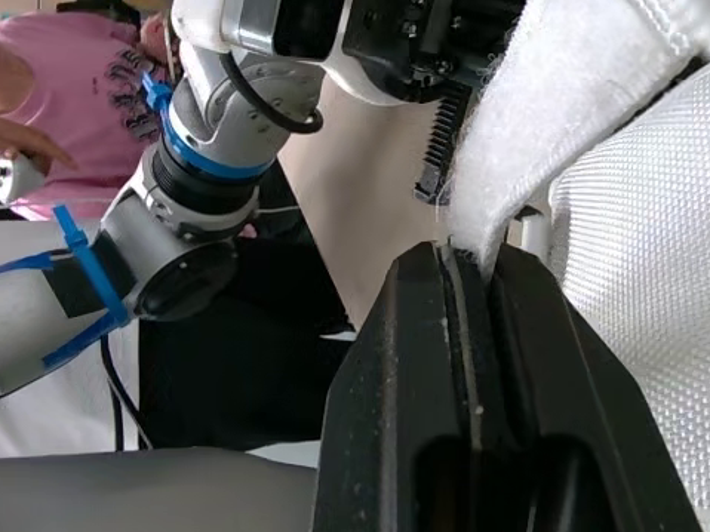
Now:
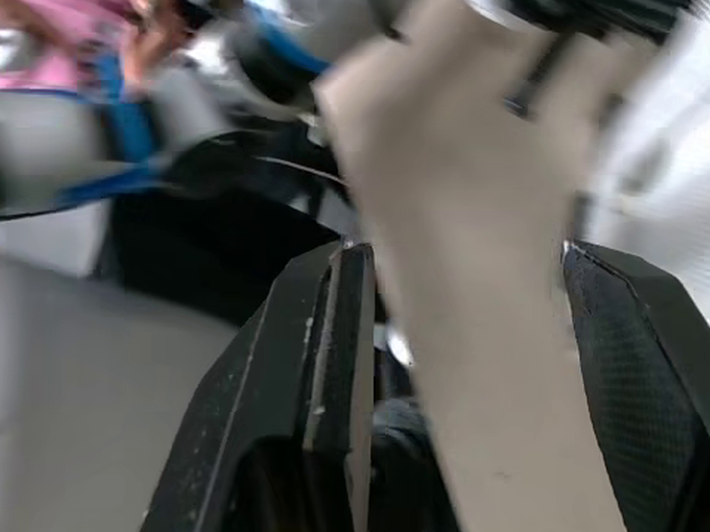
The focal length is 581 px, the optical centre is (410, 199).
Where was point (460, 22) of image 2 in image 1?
hidden
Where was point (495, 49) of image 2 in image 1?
[419, 104]
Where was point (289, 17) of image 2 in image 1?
[192, 136]
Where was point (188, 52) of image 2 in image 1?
[130, 179]
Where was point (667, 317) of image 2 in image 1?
on the gripper
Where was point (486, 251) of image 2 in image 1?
hidden
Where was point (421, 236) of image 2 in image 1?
hidden
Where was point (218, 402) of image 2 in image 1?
on the gripper
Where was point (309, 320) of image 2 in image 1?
on the gripper
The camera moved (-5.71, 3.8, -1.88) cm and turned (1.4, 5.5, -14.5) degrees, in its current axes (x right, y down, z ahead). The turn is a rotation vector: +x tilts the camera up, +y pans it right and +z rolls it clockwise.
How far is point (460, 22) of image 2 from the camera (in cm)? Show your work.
In image 1: hidden, so can't triangulate
Estimated depth ≈ 33.4 cm
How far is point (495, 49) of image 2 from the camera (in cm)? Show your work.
In image 1: (419, 104)
Lens distortion: small
Without the rotation = (419, 104) rotated by (-1.4, -5.5, 14.5) degrees = (385, 117)
Disparity in x = 385 - 495 = -110 px
Pixels from centre = 385 - 410 = -25 px
Depth = (focal length × move right - pixels from centre × move ahead) / disparity = (581 × (-5.71) - (-25) × (-1.88)) / (-110) = (-3317.51 - 47) / (-110) = -3364.51 / (-110) = 30.6 cm
